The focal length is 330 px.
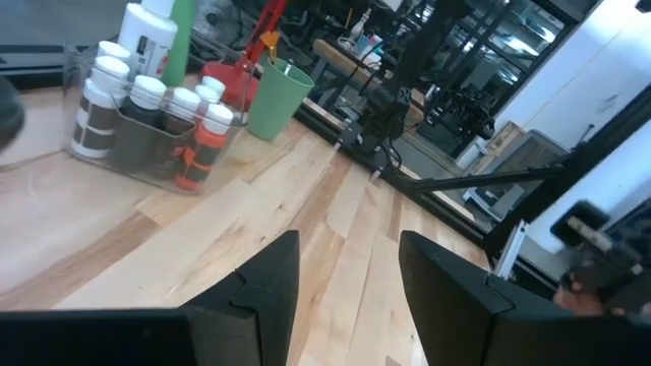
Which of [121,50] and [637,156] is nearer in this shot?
[121,50]

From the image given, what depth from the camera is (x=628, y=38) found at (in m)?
3.32

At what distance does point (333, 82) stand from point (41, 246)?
2.90m

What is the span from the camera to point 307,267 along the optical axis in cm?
39.0

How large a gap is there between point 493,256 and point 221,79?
26.86 inches

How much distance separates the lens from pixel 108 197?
0.31m

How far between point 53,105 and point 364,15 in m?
2.20

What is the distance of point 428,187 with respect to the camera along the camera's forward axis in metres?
0.74

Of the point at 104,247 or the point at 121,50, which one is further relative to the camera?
the point at 121,50

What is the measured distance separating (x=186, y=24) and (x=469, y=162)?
3778 millimetres

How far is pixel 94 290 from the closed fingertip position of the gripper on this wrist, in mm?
234

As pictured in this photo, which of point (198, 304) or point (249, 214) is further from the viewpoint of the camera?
point (249, 214)

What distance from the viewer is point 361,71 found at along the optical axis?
1988 millimetres

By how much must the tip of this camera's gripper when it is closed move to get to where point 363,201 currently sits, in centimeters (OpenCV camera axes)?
(5.6, 0.8, 49.6)

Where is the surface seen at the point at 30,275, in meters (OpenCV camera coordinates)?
(-0.208, 0.062, 0.228)

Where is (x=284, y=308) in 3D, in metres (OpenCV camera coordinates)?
(-0.010, 0.028, 0.076)

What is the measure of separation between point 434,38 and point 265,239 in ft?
1.62

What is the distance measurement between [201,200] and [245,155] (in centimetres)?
14.3

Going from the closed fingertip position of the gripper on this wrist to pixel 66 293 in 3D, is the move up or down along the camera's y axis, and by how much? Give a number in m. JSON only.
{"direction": "down", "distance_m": 0.056}

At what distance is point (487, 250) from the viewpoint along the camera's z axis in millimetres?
740

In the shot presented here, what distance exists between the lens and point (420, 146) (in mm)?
3751

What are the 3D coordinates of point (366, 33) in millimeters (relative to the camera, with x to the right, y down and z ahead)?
(270, -1066, 2272)

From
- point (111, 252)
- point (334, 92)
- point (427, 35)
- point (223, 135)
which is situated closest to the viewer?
point (111, 252)

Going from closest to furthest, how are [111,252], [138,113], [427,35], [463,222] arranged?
[111,252], [138,113], [427,35], [463,222]

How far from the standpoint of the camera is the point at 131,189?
1.096 ft

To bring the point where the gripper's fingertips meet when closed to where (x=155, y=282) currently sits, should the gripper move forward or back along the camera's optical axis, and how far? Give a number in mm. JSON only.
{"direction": "forward", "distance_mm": 164}

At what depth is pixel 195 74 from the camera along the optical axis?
624mm
